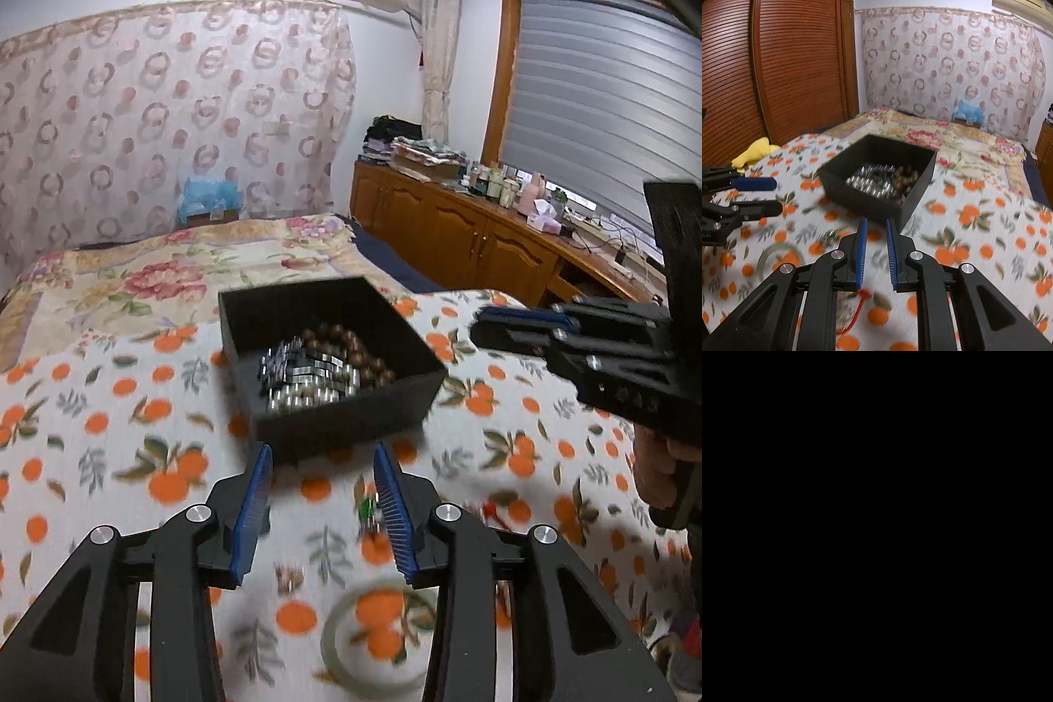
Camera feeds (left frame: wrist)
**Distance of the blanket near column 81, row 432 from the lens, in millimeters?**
Depth: 179 mm.

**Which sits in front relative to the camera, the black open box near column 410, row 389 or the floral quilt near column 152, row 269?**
The black open box is nearer.

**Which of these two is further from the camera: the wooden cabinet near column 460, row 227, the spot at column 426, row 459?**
It's the wooden cabinet near column 460, row 227.

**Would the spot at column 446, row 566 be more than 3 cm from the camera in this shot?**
yep

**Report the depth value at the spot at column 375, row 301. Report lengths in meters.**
I'd estimate 0.279 m.

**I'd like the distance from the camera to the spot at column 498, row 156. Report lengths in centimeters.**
Maybe 162.6 cm.

